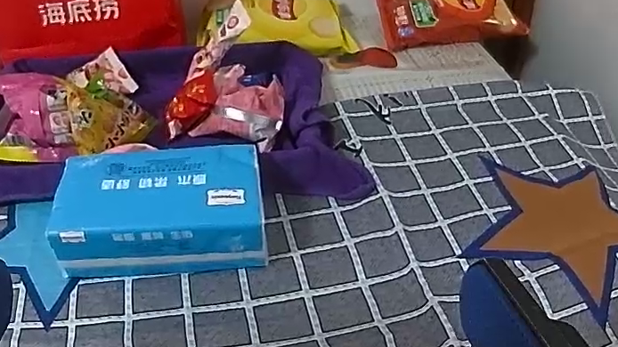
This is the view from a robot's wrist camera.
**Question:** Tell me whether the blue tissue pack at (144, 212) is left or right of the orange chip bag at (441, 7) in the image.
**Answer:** Left.

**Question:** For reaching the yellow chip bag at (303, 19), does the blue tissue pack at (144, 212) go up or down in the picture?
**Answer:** Up.

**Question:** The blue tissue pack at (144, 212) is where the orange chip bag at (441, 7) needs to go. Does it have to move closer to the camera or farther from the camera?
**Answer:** Closer.

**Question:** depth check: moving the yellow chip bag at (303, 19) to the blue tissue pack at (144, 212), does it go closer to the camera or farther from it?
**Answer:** Closer.

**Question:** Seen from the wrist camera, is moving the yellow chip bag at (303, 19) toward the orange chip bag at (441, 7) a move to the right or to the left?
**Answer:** Right.

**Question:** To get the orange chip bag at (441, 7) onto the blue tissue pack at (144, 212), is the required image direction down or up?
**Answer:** Down.

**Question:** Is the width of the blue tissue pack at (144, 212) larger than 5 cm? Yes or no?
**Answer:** Yes.

